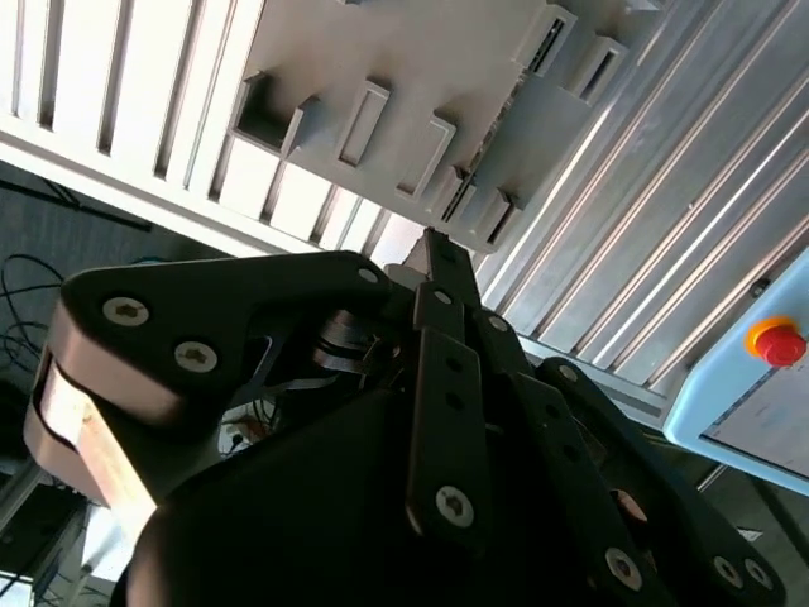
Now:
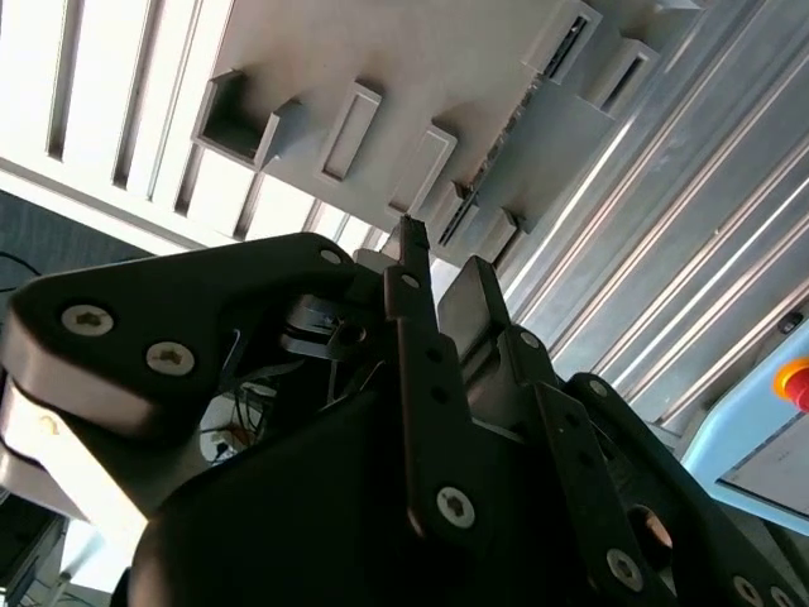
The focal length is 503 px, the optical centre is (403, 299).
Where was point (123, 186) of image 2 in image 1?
[162, 177]
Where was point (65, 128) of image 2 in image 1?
[113, 127]
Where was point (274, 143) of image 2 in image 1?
[298, 134]
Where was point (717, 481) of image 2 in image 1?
[700, 436]
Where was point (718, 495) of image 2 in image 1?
[702, 449]
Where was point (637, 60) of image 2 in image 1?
[609, 54]
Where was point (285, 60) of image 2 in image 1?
[305, 62]
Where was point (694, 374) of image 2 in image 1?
[676, 339]
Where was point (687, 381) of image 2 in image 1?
[669, 345]
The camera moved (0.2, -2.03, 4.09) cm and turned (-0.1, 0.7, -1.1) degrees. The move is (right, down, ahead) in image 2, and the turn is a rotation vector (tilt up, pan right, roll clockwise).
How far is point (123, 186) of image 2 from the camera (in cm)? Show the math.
Same point in image 1: (162, 177)
Lens distortion: small
With the camera's turn undone = (162, 177) rotated by (0.1, -0.7, 1.1) degrees = (157, 171)
Parallax in x = 157 - 123 = 34 px
Pixels from centre = 157 - 403 = -246 px
Depth = (focal length · move right - pixels from centre · move ahead) / parallax = (503 · 0.2 - (-246) · 4.09) / 34 = (100.6 - (-1006.14)) / 34 = 1106.74 / 34 = 32.6 cm
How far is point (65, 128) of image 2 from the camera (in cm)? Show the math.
Same point in image 1: (113, 127)
Lens distortion: small
With the camera's turn undone = (113, 127) rotated by (0.1, -0.7, 1.1) degrees = (108, 119)
Parallax in x = 108 - 65 = 43 px
Pixels from centre = 108 - 403 = -295 px
Depth = (focal length · move right - pixels from centre · move ahead) / parallax = (503 · 0.2 - (-295) · 4.09) / 43 = (100.6 - (-1206.55)) / 43 = 1307.15 / 43 = 30.4 cm
